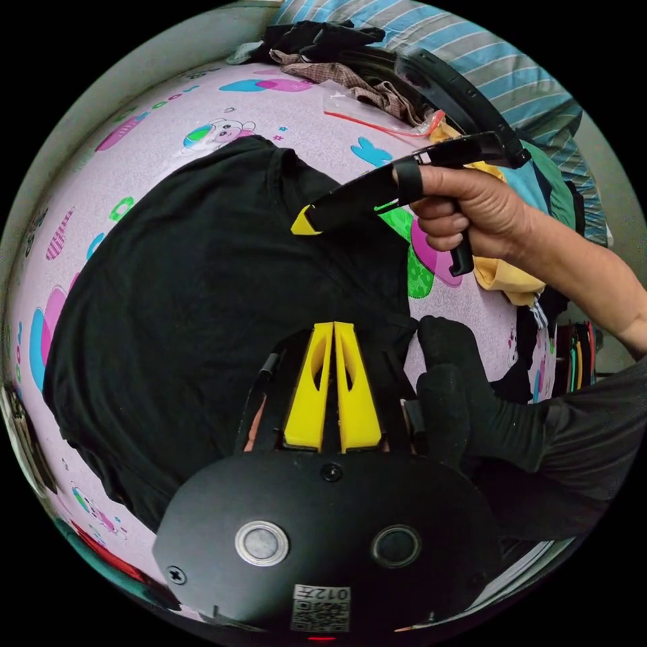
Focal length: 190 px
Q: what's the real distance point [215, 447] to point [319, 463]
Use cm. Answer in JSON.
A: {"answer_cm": 14.6}
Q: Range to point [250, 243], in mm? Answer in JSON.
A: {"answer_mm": 155}
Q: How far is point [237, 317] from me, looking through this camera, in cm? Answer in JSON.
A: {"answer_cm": 14.9}
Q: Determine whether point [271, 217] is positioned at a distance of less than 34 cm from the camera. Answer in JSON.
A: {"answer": true}
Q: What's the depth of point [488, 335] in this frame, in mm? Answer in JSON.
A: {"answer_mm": 266}
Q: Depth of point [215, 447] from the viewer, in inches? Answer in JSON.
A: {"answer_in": 5.3}
